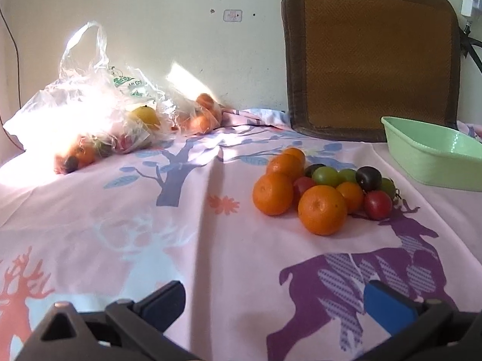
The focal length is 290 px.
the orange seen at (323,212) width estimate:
0.04 meters
